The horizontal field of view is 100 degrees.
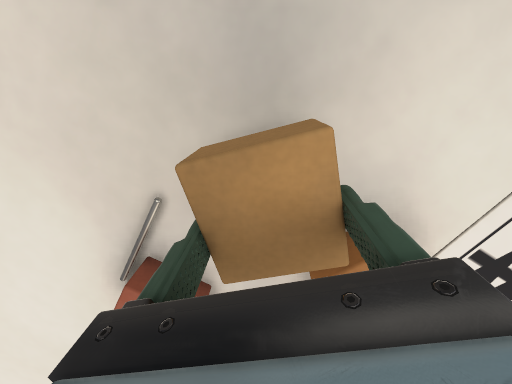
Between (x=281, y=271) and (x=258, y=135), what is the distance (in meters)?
0.090

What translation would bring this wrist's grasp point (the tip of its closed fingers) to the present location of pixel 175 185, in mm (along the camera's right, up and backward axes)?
(-96, 22, -76)

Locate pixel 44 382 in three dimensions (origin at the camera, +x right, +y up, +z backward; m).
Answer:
(-0.405, -0.365, -0.411)

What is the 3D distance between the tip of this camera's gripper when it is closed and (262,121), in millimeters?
91

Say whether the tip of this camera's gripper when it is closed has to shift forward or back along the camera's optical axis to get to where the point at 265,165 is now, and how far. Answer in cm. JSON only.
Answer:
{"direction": "back", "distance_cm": 3.8}

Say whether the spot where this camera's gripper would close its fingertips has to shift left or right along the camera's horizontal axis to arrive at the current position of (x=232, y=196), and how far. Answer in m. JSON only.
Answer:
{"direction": "left", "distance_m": 0.024}

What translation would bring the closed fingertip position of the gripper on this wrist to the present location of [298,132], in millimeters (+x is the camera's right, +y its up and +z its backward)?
(11, 46, 41)

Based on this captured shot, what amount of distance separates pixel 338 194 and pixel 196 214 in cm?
8.2

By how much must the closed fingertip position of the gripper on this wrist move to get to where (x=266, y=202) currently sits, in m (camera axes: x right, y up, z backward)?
(-0.005, 0.009, 0.030)

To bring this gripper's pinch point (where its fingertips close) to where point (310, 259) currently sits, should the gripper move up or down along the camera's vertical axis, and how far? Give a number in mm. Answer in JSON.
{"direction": "down", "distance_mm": 28}

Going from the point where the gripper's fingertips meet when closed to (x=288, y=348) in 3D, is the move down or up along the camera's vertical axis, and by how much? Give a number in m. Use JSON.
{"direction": "down", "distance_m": 0.019}

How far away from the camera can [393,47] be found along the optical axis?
6.61 inches

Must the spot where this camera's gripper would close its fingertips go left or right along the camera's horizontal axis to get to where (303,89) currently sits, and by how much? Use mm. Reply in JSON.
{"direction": "right", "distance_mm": 30}

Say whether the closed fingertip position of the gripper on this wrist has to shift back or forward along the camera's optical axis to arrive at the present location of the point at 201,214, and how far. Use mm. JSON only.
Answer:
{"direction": "back", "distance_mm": 24}

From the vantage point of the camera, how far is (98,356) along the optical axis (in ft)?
0.188

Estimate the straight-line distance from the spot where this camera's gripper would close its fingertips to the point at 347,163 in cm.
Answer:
10.4

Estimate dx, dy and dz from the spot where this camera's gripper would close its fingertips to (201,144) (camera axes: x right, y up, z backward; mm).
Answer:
(-64, 61, -56)

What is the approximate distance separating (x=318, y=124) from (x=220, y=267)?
108mm

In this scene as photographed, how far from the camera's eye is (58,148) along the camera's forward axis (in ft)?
0.716

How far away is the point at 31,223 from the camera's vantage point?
0.259 meters
